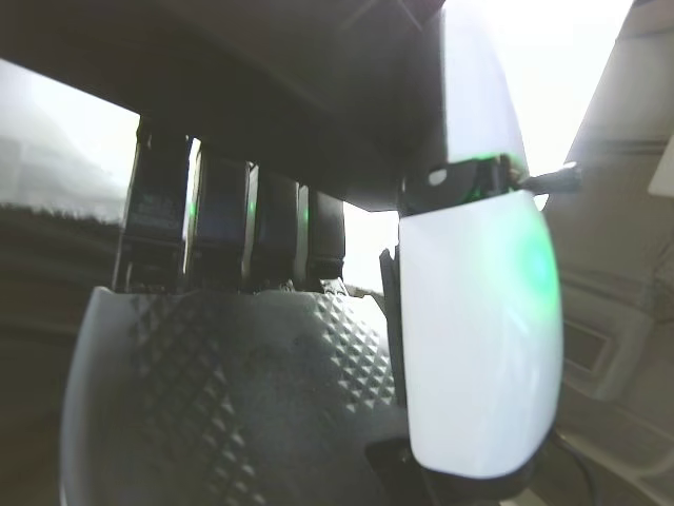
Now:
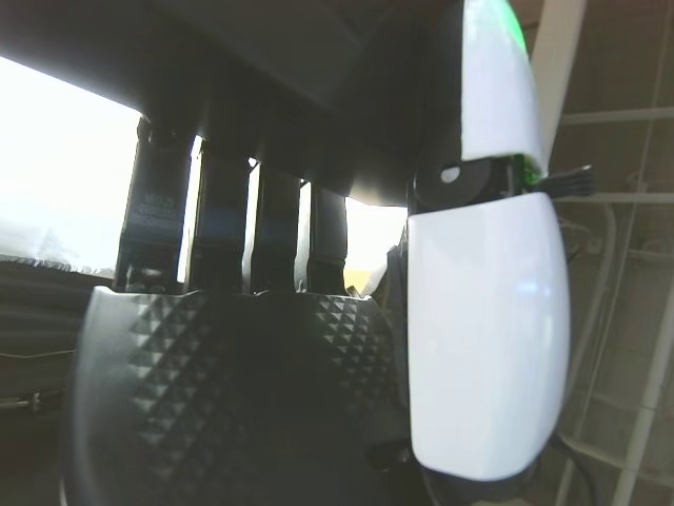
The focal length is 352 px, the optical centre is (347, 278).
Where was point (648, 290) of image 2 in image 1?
out of view
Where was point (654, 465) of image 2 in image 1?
out of view
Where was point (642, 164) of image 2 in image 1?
out of view
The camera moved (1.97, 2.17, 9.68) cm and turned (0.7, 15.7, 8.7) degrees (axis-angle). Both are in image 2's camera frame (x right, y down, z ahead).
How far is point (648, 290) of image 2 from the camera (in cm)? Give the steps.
Same point in image 1: out of view, so can't triangulate
Depth: about 208.0 cm
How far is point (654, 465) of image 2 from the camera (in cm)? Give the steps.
Same point in image 1: out of view, so can't triangulate
Depth: about 182.6 cm
